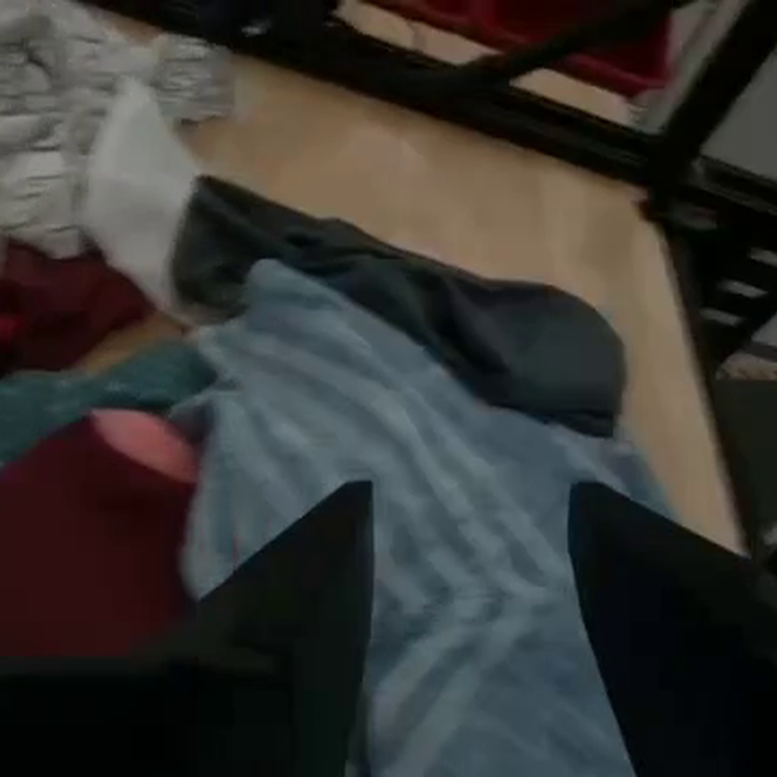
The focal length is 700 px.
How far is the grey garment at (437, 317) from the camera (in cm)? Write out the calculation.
Real size ~ 26.8 cm
Endpoints: (180, 235), (624, 378)
Size in the image = sqrt((624 - 180)**2 + (378 - 235)**2) = 466 px
Depth = focal length * real size / size in the image = 700 * 26.8 / 466 = 40.3 cm
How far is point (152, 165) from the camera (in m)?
0.42
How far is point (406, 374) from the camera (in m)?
0.24
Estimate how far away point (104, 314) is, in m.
0.38
